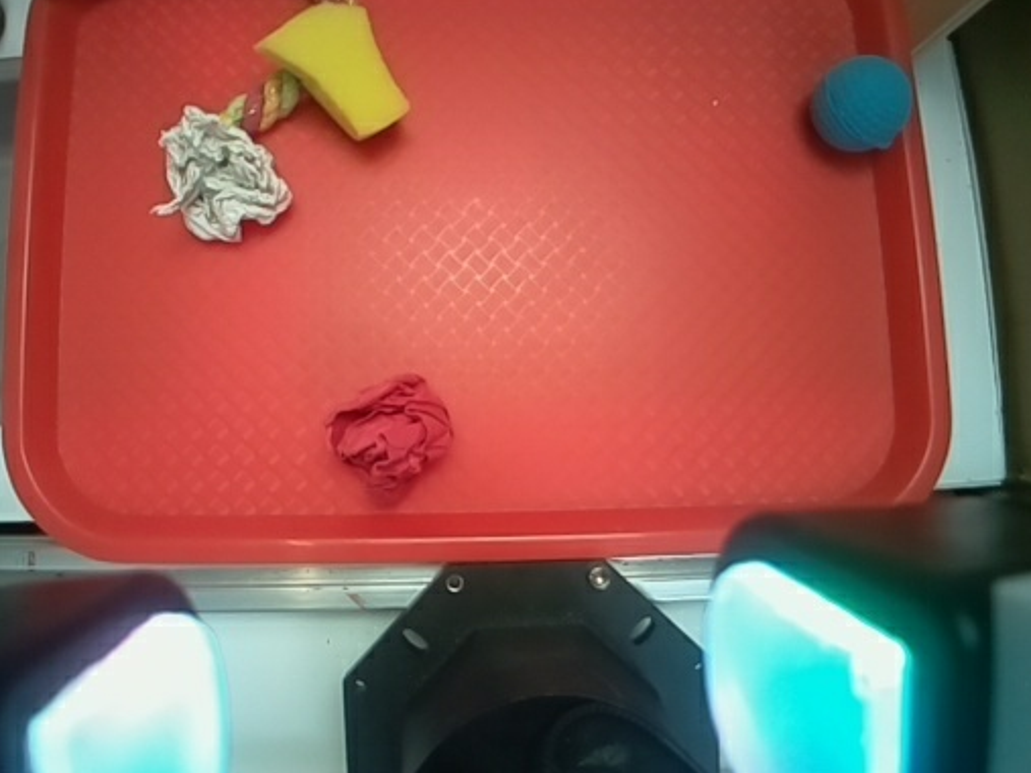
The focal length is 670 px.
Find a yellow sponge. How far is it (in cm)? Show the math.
Position in the image: (340, 74)
Opposite edges: (297, 17), (403, 115)
Size in pixels = sqrt((403 - 297)^2 + (115 - 17)^2) = 144 px
Actual size ≈ 5.7 cm
Distance from the camera = focal length * actual size / size in pixels = 670 * 5.7 / 144 = 26.5 cm
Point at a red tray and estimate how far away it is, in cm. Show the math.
Position in the image: (668, 389)
Opposite edges: (11, 235), (932, 219)
Size in pixels = sqrt((932 - 11)^2 + (235 - 219)^2) = 921 px
Actual size ≈ 41.0 cm
Distance from the camera = focal length * actual size / size in pixels = 670 * 41.0 / 921 = 29.8 cm
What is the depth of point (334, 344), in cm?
29.2
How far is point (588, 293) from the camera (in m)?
0.297
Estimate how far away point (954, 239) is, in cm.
31.7
